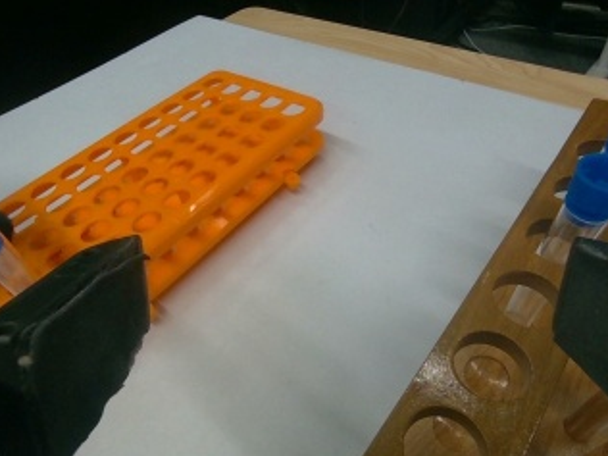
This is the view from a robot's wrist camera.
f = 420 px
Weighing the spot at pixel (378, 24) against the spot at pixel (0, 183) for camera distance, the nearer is the spot at pixel (0, 183).
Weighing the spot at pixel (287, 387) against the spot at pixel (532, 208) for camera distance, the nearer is the spot at pixel (532, 208).
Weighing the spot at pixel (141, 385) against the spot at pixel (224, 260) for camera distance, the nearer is the spot at pixel (141, 385).
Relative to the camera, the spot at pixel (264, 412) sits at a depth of 211 mm.
